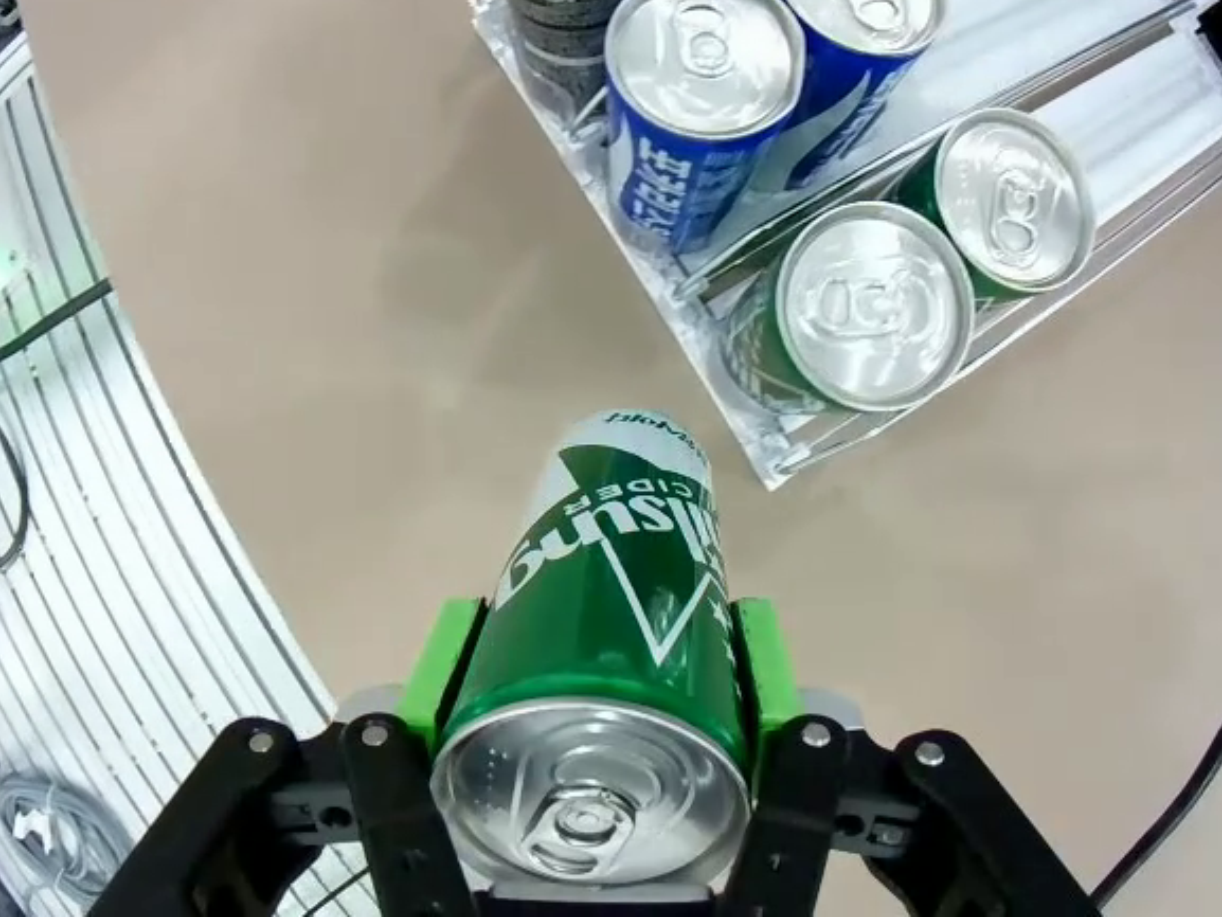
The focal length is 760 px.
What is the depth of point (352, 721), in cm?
10.5
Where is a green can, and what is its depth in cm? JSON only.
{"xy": [596, 748], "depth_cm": 9.7}
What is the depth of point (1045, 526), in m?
0.32
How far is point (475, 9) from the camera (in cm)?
31.6
